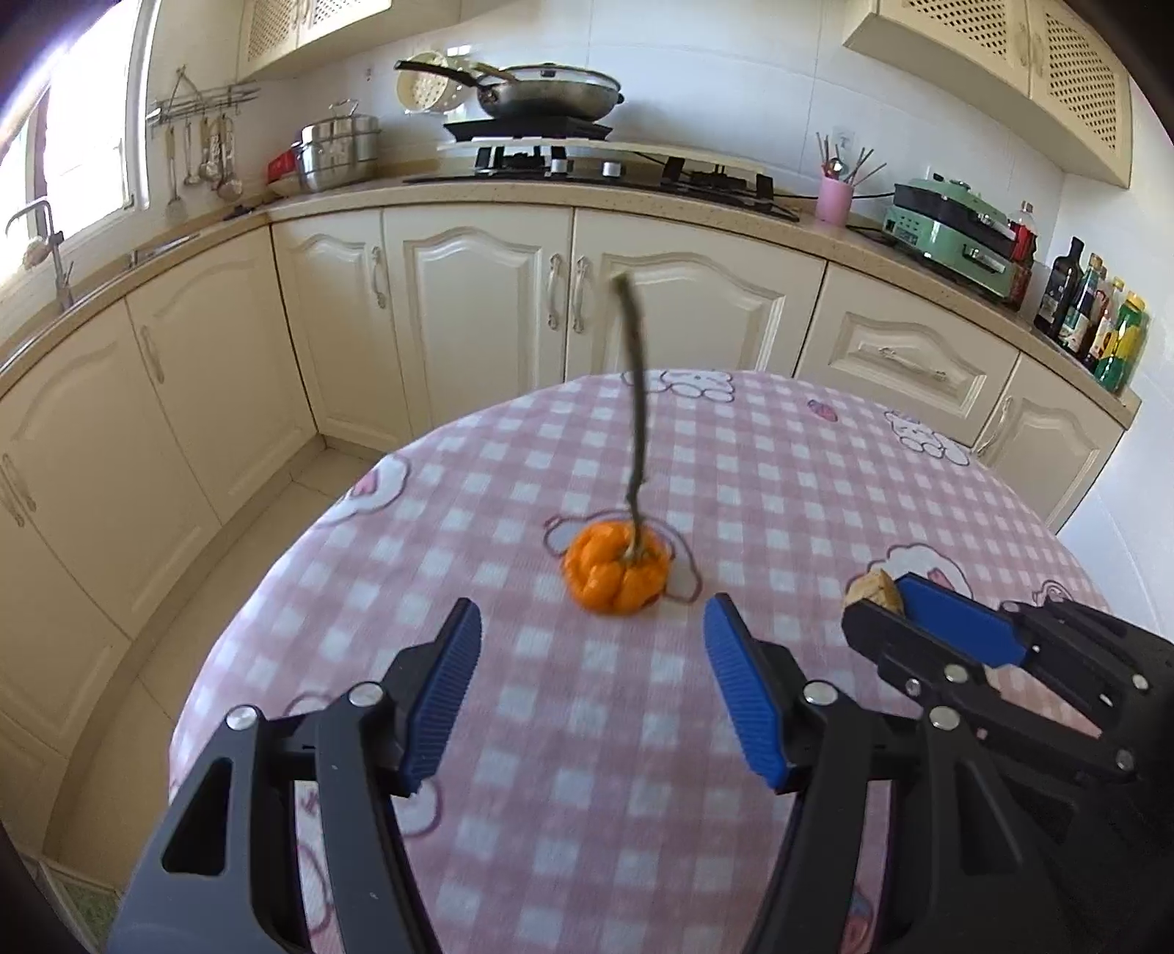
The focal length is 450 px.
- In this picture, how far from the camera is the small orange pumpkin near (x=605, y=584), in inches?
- The depth of the small orange pumpkin near (x=605, y=584) is 6.4 in.
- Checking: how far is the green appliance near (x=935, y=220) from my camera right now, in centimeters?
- From the viewpoint of this photo, the green appliance near (x=935, y=220) is 54.0 cm away.
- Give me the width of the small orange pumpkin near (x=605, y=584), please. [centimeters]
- For the small orange pumpkin near (x=605, y=584), the width is 4.1 cm.
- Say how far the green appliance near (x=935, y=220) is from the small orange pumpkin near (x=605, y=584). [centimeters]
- The segment joining the green appliance near (x=935, y=220) and the small orange pumpkin near (x=605, y=584) has a length of 91.5 cm.
